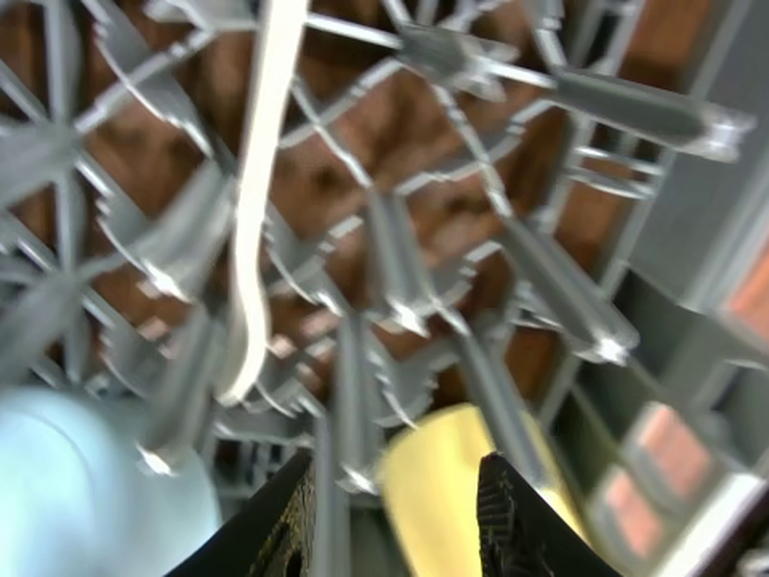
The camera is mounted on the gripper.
Operator: sideways + vertical offset from gripper axis to the white plastic spoon at (261, 191)
(Unit: millimeters)
Robot: left by 41 millimetres, then up by 32 millimetres
Operator: I'm aiming for the yellow cup at (442, 473): left or right from here?
Robot: right
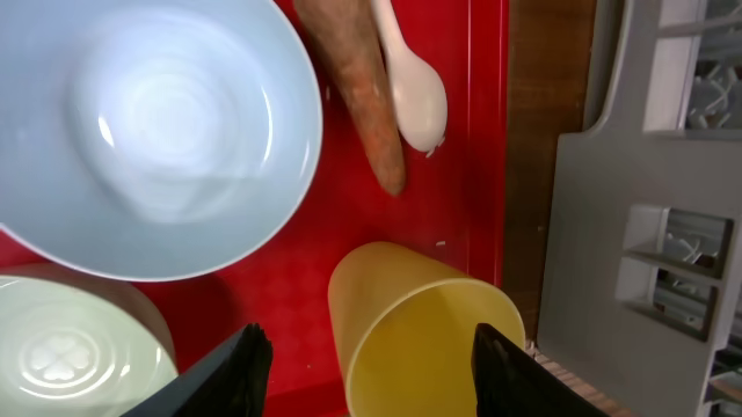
Operator: sideways + vertical offset from gripper axis to the spoon at (415, 87)
(Unit: millimeters)
Robot: right by 23 millimetres, then up by 43 millimetres
Operator: I'm aiming for the white bowl at (151, 126): left or right from here?
Robot: left
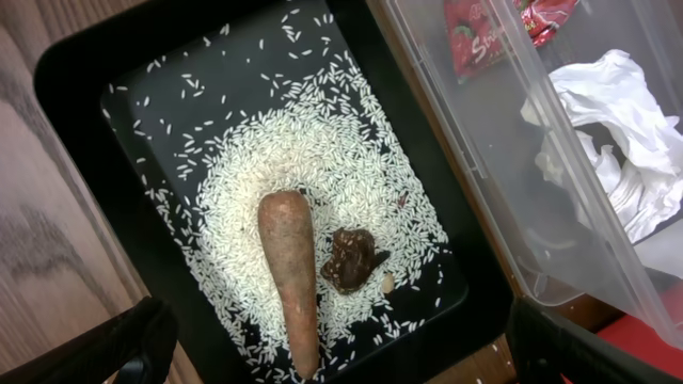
Operator: sideways + vertical offset from gripper axis to the black tray at (74, 75)
(Unit: millimeters)
Robot: left by 156 millimetres, then up by 46 millimetres
Operator: I'm aiming for the carrot-like stick at (291, 268): left or right from here?
Robot: left
